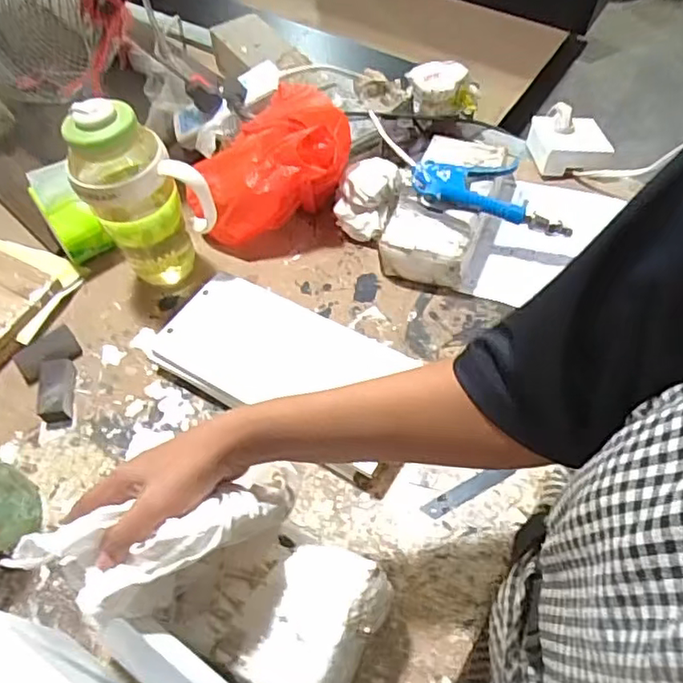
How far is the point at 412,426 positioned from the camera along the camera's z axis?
1.327 feet

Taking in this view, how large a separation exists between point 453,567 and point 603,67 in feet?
5.911

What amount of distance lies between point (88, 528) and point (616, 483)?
12.85 inches

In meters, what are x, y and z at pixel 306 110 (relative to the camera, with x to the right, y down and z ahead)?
(-0.040, -0.268, 0.701)

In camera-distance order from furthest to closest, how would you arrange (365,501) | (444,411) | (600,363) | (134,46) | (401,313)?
(134,46)
(401,313)
(365,501)
(444,411)
(600,363)

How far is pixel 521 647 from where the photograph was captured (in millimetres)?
424

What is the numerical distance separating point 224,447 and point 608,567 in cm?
24.4

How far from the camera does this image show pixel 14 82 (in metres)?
0.876

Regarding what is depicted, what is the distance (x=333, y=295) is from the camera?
0.722 metres

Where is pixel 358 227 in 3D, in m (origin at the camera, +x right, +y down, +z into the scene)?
(0.021, -0.141, 0.745)

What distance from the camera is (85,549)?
1.328 ft

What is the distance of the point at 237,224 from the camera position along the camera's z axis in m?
0.733

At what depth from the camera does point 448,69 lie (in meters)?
0.790

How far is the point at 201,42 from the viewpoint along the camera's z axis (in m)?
1.013

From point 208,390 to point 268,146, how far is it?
0.291 m

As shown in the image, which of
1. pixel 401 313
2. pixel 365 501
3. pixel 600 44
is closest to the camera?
pixel 365 501

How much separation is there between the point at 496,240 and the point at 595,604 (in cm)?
51.0

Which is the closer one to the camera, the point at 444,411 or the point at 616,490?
the point at 616,490

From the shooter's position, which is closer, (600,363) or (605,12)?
(600,363)

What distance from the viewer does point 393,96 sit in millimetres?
850

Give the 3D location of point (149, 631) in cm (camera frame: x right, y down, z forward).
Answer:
(-12.7, 19.2, 40.1)

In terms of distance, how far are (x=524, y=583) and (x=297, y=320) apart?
352 mm
